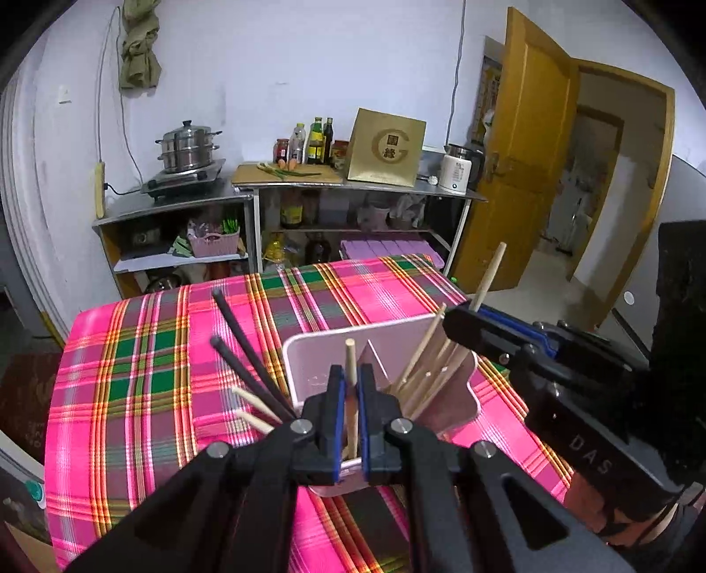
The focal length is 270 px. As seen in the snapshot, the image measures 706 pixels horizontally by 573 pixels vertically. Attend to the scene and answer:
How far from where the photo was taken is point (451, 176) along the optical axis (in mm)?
1112

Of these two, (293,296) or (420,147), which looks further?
(420,147)

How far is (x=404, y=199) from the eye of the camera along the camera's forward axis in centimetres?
136.4

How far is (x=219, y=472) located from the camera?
0.056 metres

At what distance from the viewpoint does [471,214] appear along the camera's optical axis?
1.361 m

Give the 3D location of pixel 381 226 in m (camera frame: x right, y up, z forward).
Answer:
(0.185, 0.431, 1.491)

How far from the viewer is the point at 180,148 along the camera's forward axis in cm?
81.4

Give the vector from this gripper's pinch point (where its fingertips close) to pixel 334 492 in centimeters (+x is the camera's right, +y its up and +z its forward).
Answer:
(-1.4, -14.9, 8.6)

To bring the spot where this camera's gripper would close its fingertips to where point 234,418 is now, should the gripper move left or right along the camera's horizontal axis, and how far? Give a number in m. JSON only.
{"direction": "left", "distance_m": 0.131}

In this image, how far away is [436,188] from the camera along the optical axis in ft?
3.820

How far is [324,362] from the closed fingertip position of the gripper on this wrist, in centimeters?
9.7

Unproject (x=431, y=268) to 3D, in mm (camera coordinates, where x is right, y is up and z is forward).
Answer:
(185, 77, 586)

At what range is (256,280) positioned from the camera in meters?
0.476

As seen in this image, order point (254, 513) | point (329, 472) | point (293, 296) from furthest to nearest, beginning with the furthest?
1. point (293, 296)
2. point (329, 472)
3. point (254, 513)

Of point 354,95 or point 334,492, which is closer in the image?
point 334,492

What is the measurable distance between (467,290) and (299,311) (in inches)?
62.76

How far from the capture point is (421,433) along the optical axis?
0.073m

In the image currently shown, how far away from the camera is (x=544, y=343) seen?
10.0 centimetres

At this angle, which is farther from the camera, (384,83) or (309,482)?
(384,83)

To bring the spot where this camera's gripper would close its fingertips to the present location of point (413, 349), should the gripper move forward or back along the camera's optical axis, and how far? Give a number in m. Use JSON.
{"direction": "forward", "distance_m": 0.121}

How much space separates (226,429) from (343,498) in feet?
0.481

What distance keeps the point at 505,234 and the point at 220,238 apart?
1.634 metres

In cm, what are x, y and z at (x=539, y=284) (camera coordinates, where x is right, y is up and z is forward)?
(180.6, 17.7, 210.8)

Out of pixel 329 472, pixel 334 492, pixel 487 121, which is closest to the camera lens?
pixel 329 472

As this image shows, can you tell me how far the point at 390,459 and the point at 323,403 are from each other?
3.4 cm

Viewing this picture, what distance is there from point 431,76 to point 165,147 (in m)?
1.435

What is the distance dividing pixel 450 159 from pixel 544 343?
4.093 feet
